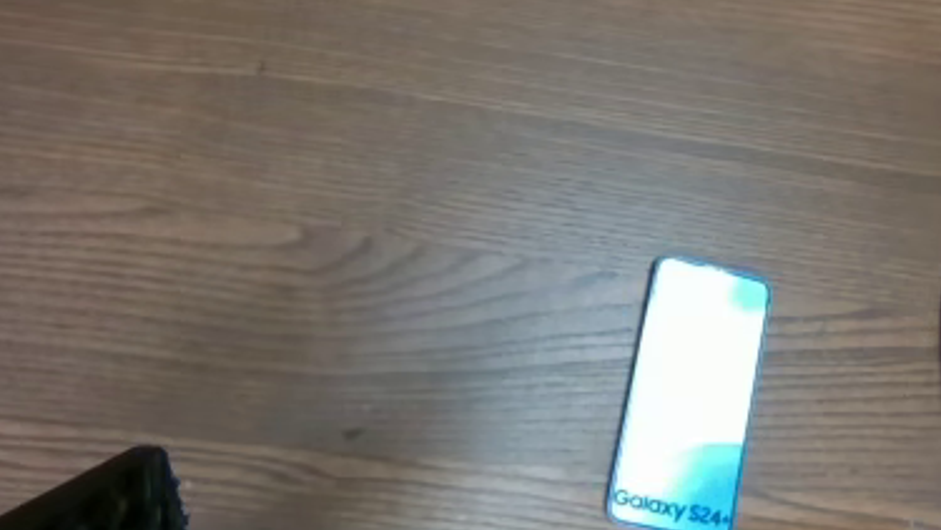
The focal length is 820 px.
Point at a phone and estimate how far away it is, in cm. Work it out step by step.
Pixel: (696, 367)
Edges: (631, 387), (752, 411)
Size in the image = sqrt((752 - 631)^2 + (411 - 387)^2) = 123 px
Actual size ≈ 7.6 cm
Distance from the camera = focal length * actual size / size in the image = 820 * 7.6 / 123 = 50.7 cm
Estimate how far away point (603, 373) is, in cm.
48.7
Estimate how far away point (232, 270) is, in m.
0.46
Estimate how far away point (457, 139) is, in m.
0.50
